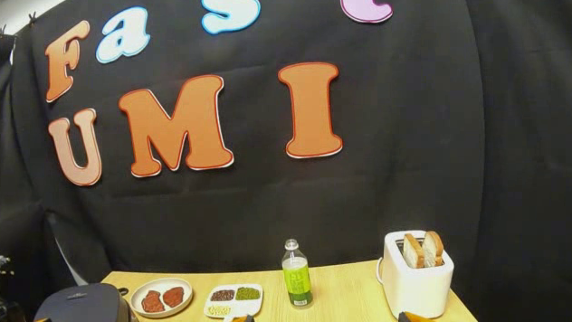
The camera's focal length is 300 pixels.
The z-distance from the camera to the point at (x=555, y=100) is 502 mm.
The camera depth at the point at (x=230, y=28) is 807 mm.
Seen from the camera, the point at (x=335, y=76) lies at a depth of 811 mm.
The photo places the point at (x=241, y=241) at a depth of 916 mm.
The estimated depth of the point at (x=386, y=180) from the camera is 844 mm.
In this image, the depth of the point at (x=82, y=144) is roughly 904 mm.
The depth of the point at (x=381, y=109) is 817 mm.
